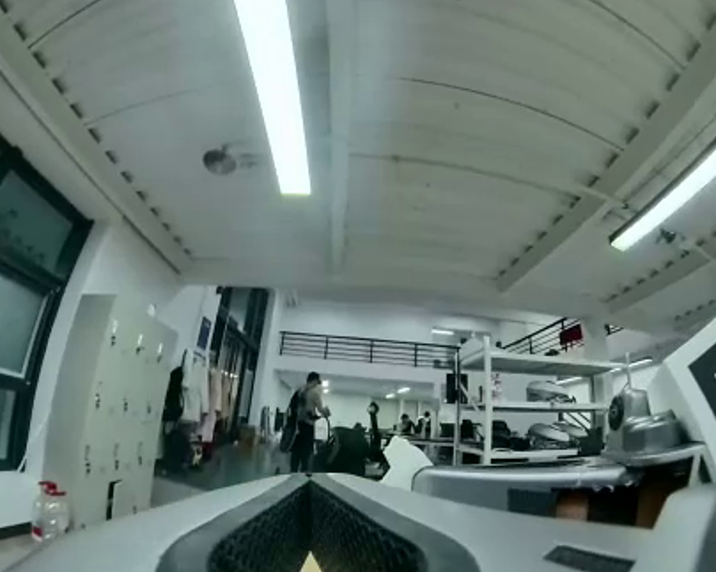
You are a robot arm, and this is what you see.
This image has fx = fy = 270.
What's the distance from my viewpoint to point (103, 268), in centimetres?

Around 163.0 cm.

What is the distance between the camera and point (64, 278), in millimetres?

Around 1410 mm.

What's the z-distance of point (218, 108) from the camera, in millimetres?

1431 mm, roughly.

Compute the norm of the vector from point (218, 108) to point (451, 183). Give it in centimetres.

I get 161.6 cm.

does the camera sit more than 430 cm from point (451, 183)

No.

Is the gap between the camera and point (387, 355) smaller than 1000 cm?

Yes.

